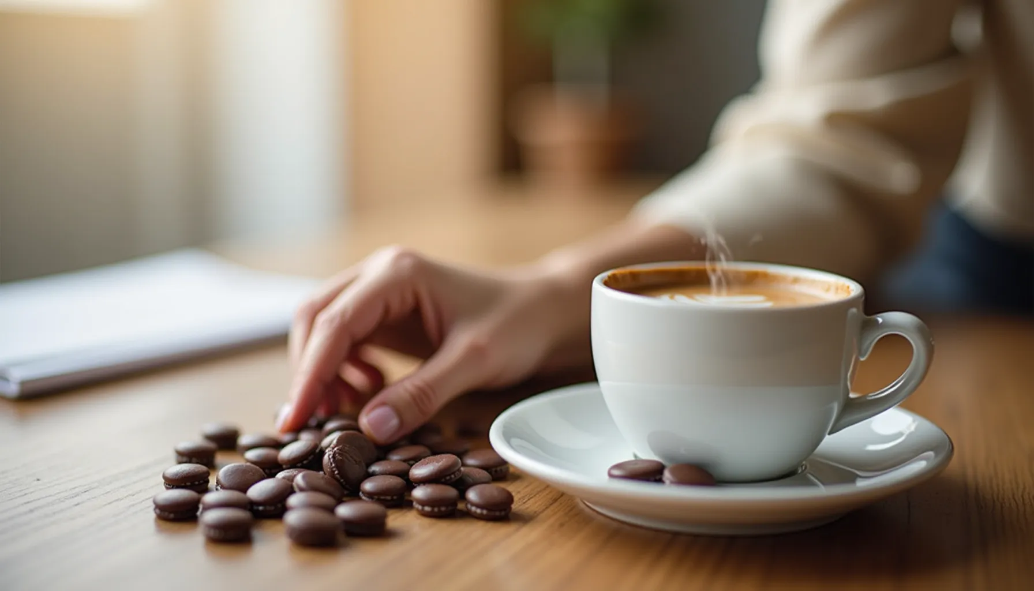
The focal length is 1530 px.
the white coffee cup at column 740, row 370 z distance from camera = 18.2 in
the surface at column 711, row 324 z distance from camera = 18.2 in
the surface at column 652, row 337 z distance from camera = 18.6 in
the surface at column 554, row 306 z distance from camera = 24.0 in
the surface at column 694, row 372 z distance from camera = 18.4 in
